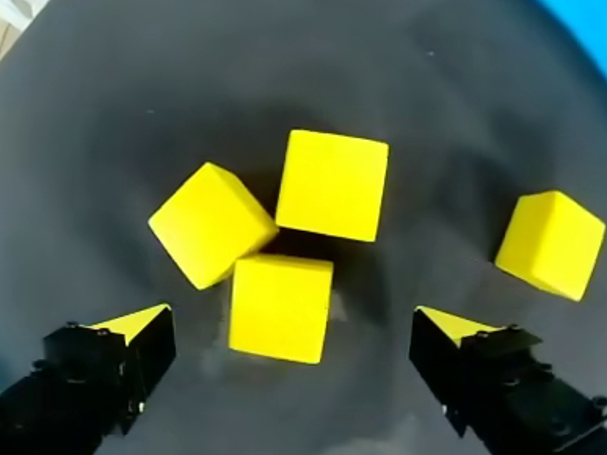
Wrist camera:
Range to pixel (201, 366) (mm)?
Roughly 132 mm.

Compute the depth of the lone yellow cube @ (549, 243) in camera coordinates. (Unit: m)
Roughly 0.088 m.

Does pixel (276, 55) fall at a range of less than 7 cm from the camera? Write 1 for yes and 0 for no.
0

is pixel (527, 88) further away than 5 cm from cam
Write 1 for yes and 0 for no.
1

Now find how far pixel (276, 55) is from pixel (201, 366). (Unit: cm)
Roughly 13.9 cm.

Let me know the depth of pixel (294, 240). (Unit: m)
Roughly 0.128 m.

